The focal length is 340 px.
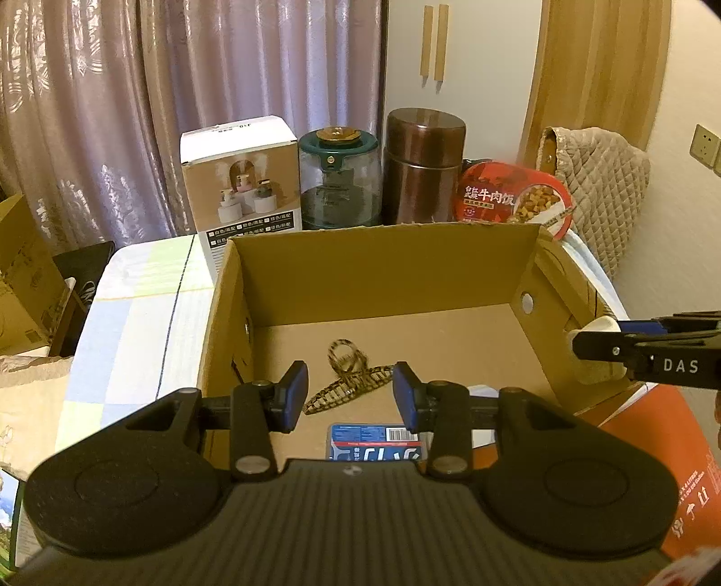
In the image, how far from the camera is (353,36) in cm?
100.4

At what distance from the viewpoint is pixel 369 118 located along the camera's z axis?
122.0 cm

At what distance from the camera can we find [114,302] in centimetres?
39.7

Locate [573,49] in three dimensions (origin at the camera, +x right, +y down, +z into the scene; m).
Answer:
(0.408, -0.438, 0.401)

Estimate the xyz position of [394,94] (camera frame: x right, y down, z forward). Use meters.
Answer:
(0.148, -0.676, 1.046)

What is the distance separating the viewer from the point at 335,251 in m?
0.320

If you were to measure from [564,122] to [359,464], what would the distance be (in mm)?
704

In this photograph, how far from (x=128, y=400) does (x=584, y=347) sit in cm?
42.3

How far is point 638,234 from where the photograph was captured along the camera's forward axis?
0.694 m

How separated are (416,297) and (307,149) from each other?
0.723ft

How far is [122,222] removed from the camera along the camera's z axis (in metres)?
1.226

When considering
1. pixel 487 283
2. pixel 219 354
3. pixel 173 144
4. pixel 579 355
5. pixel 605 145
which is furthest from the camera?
pixel 173 144

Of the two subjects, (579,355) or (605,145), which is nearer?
(579,355)

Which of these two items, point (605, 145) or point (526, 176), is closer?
point (526, 176)

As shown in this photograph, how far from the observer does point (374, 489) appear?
0.054 metres

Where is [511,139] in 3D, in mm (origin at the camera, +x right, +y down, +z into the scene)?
(314, -292, 569)

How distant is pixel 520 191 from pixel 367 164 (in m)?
0.252

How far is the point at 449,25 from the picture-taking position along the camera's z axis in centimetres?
62.1

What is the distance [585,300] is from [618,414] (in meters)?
0.173

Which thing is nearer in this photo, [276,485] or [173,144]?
[276,485]

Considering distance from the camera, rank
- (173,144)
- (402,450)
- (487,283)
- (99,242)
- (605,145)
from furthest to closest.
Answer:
(99,242) → (173,144) → (605,145) → (487,283) → (402,450)

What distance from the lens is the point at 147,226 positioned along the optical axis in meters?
1.281

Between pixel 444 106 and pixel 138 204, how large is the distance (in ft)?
4.058
